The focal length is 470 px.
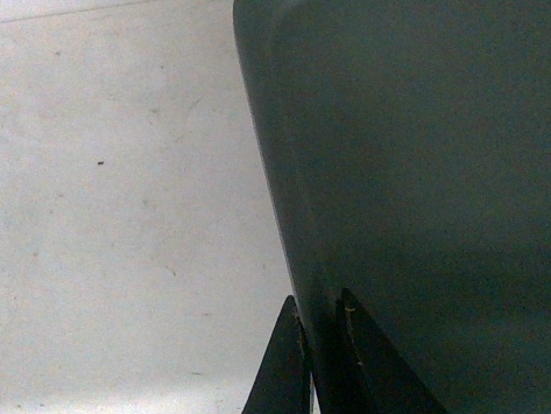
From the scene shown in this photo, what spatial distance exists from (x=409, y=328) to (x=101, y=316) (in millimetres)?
131

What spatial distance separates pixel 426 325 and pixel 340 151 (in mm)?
48

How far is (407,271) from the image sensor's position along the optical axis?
0.108 metres

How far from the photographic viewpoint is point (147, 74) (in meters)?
0.249

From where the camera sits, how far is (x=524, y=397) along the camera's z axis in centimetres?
9.6

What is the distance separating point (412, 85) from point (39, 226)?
168mm

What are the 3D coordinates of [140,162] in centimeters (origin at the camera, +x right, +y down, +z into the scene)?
(-6.4, -2.1, 22.1)

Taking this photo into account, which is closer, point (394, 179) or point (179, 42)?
point (394, 179)

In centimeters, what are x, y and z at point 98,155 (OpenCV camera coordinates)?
(-8.5, -2.5, 22.5)

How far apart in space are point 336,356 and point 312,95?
0.240 feet

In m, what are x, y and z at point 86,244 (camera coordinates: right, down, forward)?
(-0.082, 0.016, 0.202)

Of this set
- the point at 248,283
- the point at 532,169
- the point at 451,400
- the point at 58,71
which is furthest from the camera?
the point at 58,71

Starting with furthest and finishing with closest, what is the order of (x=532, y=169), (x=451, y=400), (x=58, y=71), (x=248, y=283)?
1. (x=58, y=71)
2. (x=248, y=283)
3. (x=532, y=169)
4. (x=451, y=400)

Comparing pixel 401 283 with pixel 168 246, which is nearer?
pixel 401 283

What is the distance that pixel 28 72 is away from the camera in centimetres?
25.4

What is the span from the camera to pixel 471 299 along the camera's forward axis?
10.5 centimetres

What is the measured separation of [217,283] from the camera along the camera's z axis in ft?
0.626

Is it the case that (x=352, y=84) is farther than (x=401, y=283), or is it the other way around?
(x=352, y=84)

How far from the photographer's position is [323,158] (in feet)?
0.401

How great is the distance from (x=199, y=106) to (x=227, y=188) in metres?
0.052

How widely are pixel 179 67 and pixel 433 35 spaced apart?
15.0cm

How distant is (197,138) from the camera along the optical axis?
0.227 m

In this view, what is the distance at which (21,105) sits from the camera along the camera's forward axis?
24.3cm
